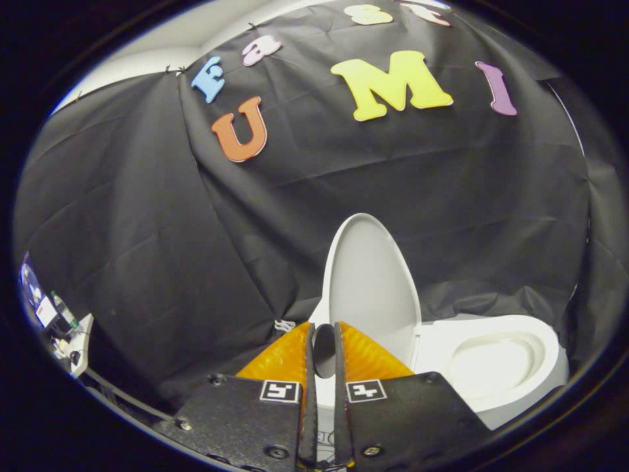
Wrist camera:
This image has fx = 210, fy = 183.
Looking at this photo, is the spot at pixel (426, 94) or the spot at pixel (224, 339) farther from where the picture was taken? The spot at pixel (224, 339)
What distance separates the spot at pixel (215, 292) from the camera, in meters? 1.055 m
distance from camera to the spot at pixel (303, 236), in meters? 1.114 m
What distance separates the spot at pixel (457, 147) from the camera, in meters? 0.608 m
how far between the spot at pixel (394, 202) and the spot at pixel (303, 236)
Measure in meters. 0.505 m
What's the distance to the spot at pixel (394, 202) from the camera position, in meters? 0.842 m
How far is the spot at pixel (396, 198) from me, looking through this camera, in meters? 0.829 m
